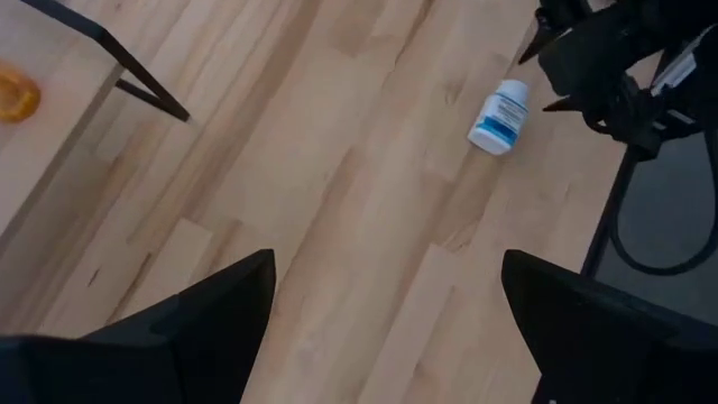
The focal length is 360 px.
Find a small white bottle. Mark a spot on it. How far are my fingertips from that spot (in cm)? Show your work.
Where the fingertips would meet: at (395, 268), depth ≈ 11.0 cm
Small white bottle: at (495, 132), depth ≈ 42.1 cm
Forward = object depth - fingertip depth = 42.1 - 11.0 = 31.1 cm
Right of the fingertips ≈ 14.6 cm
Down from the fingertips ≈ -10.3 cm
Distance = √(forward² + right² + down²) = √(31.1² + 14.6² + (-10.3)²) = 35.9 cm
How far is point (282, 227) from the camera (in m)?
0.425
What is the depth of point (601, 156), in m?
0.490
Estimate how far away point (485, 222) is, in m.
0.458
